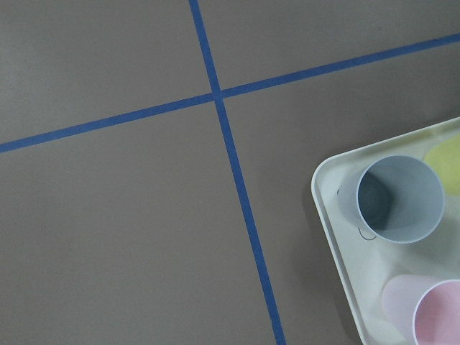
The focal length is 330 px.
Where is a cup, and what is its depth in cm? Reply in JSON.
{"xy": [392, 199], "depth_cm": 36.4}
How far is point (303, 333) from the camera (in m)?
0.364
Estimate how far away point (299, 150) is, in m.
0.390
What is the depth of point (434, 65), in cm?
40.5
